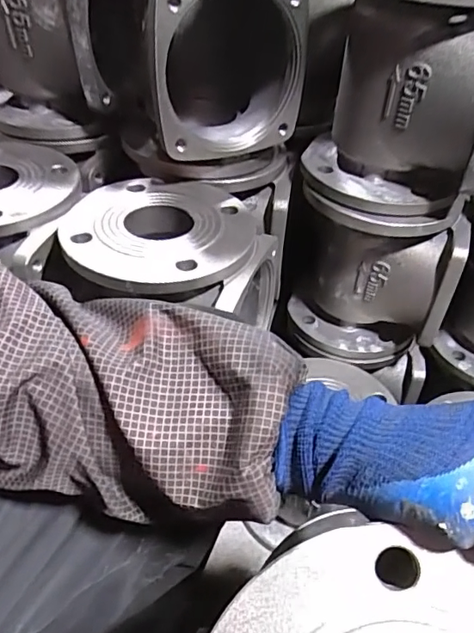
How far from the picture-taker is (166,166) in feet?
1.900

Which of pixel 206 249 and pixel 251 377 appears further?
pixel 206 249

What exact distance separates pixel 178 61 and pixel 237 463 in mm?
510

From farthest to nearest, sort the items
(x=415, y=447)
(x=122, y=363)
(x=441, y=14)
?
(x=441, y=14), (x=122, y=363), (x=415, y=447)

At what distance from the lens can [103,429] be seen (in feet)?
0.817

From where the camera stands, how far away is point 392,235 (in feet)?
1.809

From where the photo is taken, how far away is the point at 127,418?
23.5 centimetres

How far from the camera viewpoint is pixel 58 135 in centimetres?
62.7

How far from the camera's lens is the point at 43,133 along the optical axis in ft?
2.045

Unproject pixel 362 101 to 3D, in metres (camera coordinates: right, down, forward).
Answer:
(0.124, -0.210, 0.531)

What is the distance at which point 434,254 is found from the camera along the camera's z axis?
565 mm

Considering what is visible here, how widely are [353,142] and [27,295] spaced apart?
1.320 feet

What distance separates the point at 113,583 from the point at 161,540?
0.042 meters

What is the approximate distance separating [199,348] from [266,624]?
0.411 ft

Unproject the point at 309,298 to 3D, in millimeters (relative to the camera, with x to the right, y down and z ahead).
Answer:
(101, -25, 734)

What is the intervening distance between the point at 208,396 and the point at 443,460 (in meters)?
0.106

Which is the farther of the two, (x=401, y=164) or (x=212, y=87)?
(x=212, y=87)

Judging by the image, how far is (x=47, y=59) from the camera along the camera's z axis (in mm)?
593

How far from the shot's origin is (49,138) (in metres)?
0.626

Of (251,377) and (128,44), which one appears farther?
(128,44)

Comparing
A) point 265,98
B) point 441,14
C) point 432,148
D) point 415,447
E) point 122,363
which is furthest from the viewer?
point 265,98

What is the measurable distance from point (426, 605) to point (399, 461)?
0.199ft

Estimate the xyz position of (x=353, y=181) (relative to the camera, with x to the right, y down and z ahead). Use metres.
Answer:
(0.123, -0.140, 0.558)
